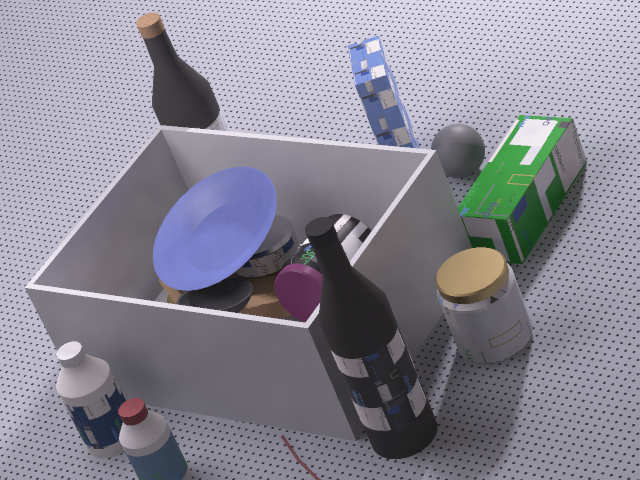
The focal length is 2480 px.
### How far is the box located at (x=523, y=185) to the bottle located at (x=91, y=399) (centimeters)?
56

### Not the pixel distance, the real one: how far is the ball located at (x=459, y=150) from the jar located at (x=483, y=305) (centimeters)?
35

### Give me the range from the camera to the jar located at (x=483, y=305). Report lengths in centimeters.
271

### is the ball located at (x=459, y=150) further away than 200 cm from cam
yep

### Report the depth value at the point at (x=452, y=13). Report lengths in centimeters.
334

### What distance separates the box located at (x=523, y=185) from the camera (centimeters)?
288

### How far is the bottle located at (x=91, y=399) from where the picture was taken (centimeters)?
280

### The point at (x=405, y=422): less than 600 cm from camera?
yep

